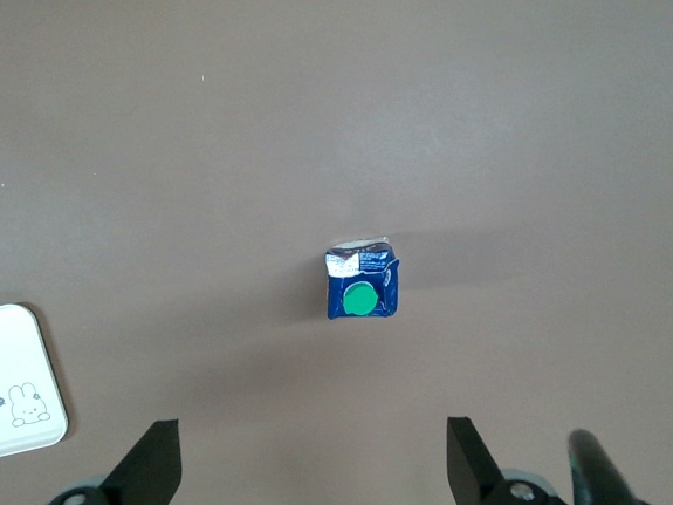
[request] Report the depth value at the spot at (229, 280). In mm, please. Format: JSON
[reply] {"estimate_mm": 651}
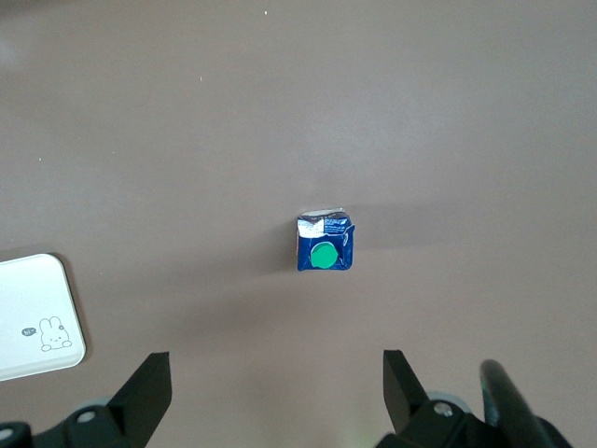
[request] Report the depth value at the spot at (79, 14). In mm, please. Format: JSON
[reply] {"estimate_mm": 615}
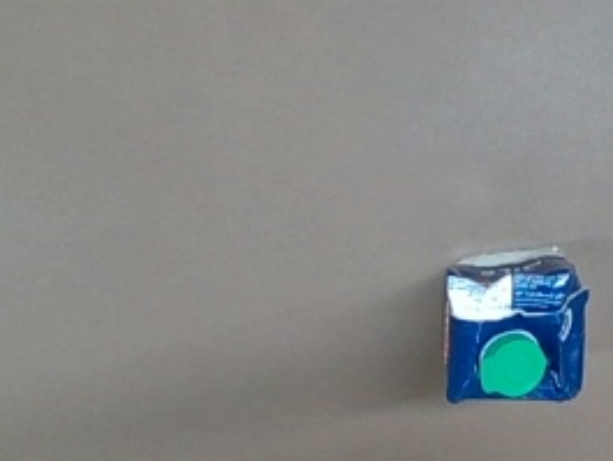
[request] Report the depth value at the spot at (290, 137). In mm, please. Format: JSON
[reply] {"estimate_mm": 654}
